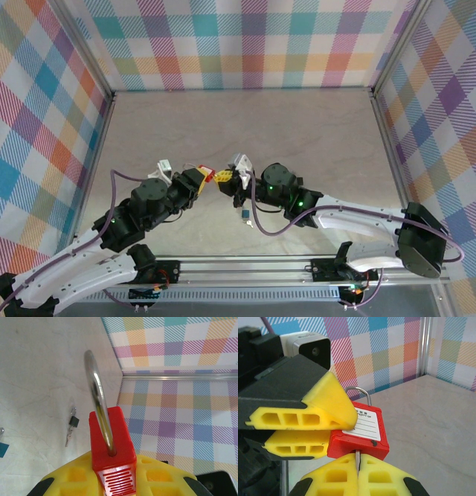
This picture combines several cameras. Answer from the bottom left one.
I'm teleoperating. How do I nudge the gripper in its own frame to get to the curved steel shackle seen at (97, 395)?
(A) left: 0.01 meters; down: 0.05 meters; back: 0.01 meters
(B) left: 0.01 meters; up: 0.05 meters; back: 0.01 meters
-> (B)
